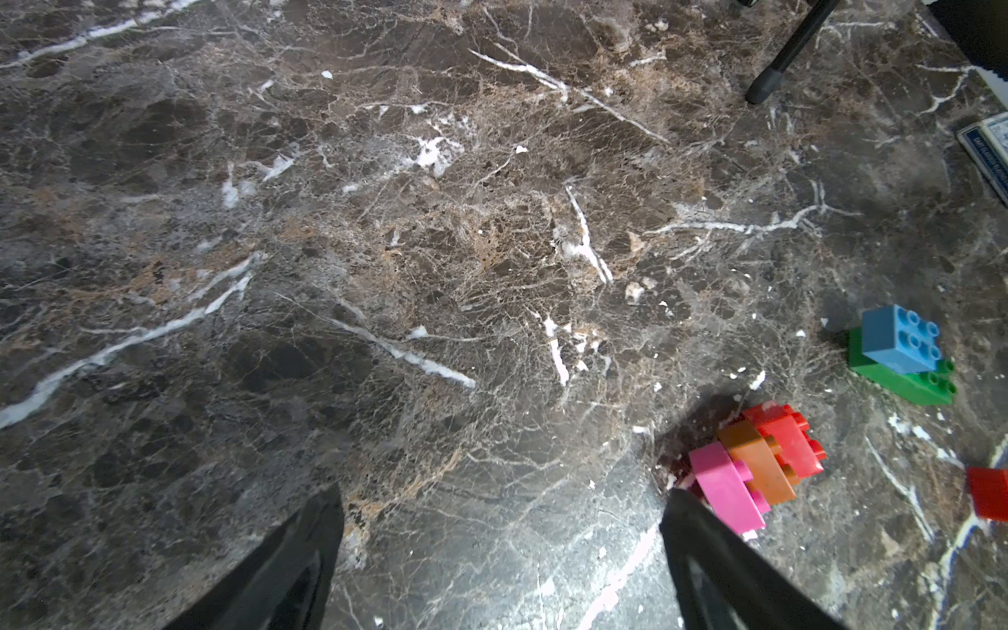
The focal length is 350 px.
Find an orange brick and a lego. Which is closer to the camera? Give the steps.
Orange brick: at (747, 444), depth ≈ 19.2 cm
Lego: at (898, 335), depth ≈ 23.1 cm
Comparison: 19.2 < 23.1
Closer: orange brick
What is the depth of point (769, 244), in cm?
28.1
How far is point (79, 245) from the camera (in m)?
0.175
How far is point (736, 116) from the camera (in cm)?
31.6
